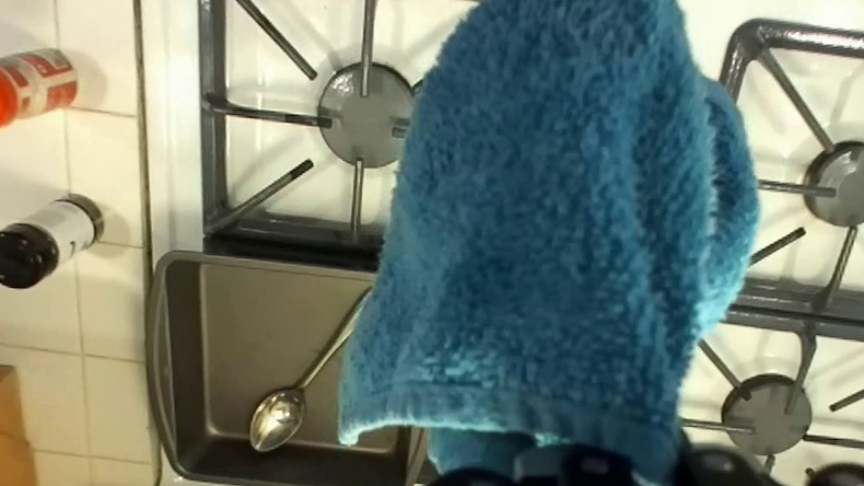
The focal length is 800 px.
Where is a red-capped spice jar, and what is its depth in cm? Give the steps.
Location: (4, 90)
Edge pixels: (0, 57), (13, 121)
Size in pixels = √((13 − 0)² + (121 − 57)²) = 65 px
Physical size ≈ 4.6 cm
Distance from the camera = focal length × physical size / size in pixels = 800 × 4.6 / 65 = 56.6 cm
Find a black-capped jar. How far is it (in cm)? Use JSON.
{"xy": [44, 241], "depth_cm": 59.2}
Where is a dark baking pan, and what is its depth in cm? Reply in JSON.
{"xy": [224, 373], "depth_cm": 72.3}
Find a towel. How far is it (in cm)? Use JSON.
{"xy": [557, 209], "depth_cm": 13.7}
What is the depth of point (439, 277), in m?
0.144
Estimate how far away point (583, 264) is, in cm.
13.5
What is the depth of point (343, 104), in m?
0.639
